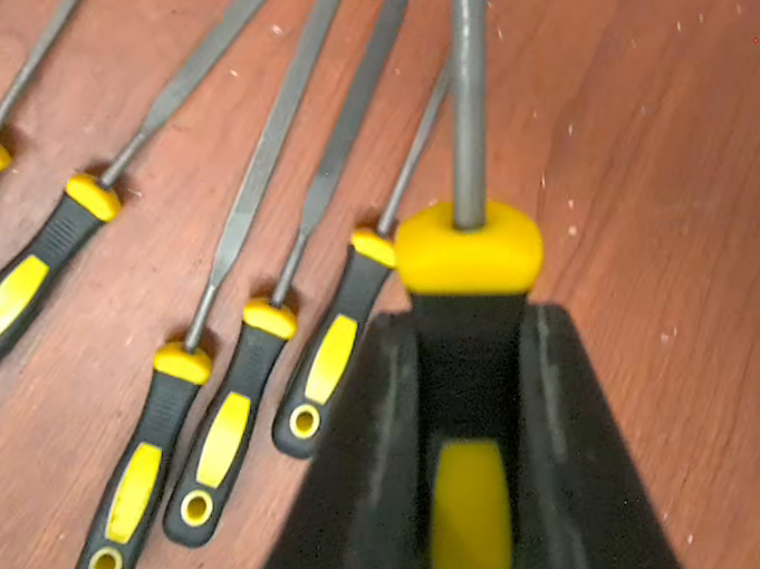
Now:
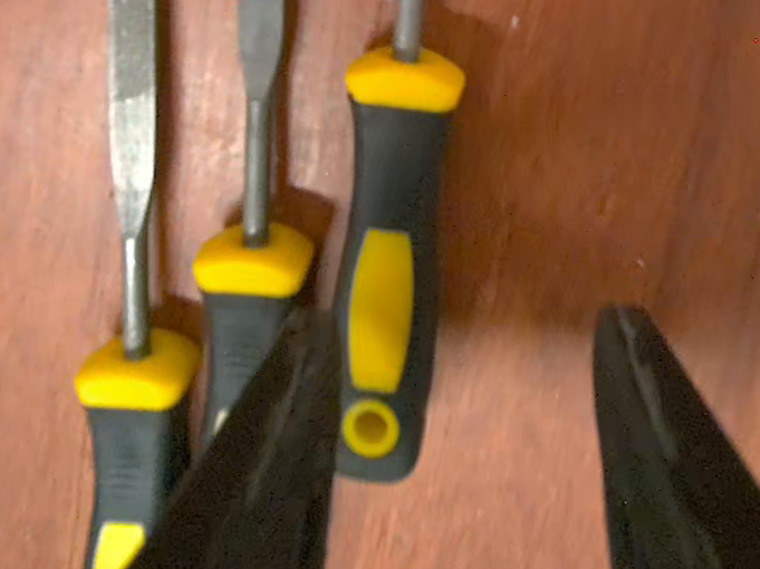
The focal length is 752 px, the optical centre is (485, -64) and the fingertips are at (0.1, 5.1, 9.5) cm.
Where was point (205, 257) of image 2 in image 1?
[250, 306]
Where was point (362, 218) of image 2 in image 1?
[336, 309]
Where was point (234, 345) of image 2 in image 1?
[250, 357]
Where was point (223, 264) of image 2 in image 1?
[260, 312]
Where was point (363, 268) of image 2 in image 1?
[332, 333]
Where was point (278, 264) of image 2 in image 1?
[287, 321]
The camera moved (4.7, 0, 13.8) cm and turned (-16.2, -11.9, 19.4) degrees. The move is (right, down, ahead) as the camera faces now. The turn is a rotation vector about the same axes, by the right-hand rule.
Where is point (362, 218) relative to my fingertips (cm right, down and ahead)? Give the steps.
In image 1: (336, 309)
Lens distortion: small, but non-square pixels can throw off triangulation
Depth by eye ≈ 10.8 cm
Right of the camera ≈ -1.8 cm
Down from the camera ≈ 3.8 cm
Offset = (right, down, depth) − fingertips = (-1.8, 3.8, 10.8) − (0.1, 5.1, 9.5) = (-1.9, -1.3, 1.3) cm
Between the fingers? no
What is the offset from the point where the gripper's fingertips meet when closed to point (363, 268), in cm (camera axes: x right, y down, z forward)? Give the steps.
In image 1: (332, 333)
Lens distortion: small, but non-square pixels can throw off triangulation
Depth by eye ≈ 10.8 cm
Right of the camera ≈ -1.8 cm
Down from the camera ≈ 4.4 cm
Offset = (right, down, depth) − fingertips = (-1.8, 4.4, 10.8) − (0.1, 5.1, 9.5) = (-1.9, -0.7, 1.3) cm
Between the fingers? maybe
